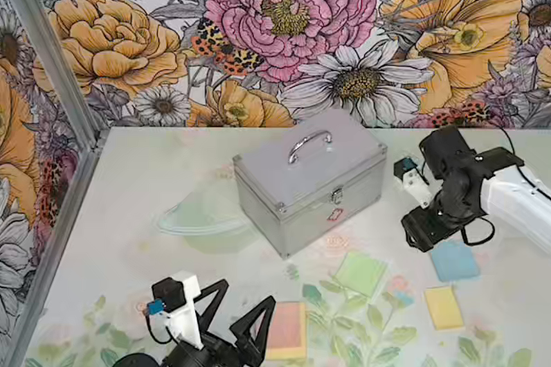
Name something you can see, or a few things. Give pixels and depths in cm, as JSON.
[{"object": "clear glass bowl", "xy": [215, 219], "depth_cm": 108.0}]
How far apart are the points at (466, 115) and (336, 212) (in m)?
0.445
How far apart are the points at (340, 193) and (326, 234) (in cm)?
12.3
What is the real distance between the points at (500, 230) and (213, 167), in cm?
62.8
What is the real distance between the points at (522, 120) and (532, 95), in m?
0.079
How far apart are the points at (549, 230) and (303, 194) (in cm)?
44.6
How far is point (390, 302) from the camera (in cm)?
97.3
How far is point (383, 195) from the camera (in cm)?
110.9
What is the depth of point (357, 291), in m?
0.975
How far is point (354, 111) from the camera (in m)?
1.247
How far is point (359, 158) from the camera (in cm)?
98.9
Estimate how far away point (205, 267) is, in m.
1.019
